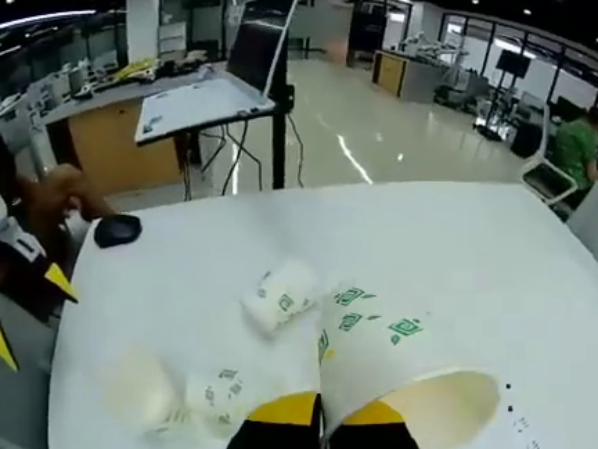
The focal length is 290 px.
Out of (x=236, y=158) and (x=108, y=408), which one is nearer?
(x=108, y=408)

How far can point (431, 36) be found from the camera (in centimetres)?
466.1

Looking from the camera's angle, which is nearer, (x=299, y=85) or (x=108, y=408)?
(x=108, y=408)

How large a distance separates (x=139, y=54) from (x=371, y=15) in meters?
4.85

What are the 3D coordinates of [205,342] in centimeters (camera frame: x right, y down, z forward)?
(-11.6, 14.1, 32.0)

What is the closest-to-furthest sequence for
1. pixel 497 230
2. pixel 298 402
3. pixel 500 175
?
pixel 298 402 → pixel 497 230 → pixel 500 175

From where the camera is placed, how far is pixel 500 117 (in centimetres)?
358.5

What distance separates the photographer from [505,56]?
2.59m

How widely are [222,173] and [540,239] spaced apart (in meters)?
1.93

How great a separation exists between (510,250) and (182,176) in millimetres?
1904

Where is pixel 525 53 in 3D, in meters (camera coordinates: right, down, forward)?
(3.722, -3.079, 3.183)

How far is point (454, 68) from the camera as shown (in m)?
3.99

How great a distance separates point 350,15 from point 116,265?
6.50 meters

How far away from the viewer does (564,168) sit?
1.21 meters

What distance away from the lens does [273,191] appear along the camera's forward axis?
1.873ft

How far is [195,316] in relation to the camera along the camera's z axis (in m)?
0.35

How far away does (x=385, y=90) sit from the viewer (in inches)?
177.43

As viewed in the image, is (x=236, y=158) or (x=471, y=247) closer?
(x=471, y=247)

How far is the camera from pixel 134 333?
31.8 cm

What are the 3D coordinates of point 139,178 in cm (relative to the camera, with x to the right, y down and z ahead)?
(-109.6, -33.4, 176.5)

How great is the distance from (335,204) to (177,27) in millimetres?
6457

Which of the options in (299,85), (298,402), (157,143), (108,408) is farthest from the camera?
(299,85)

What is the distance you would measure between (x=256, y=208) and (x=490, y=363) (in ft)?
1.51
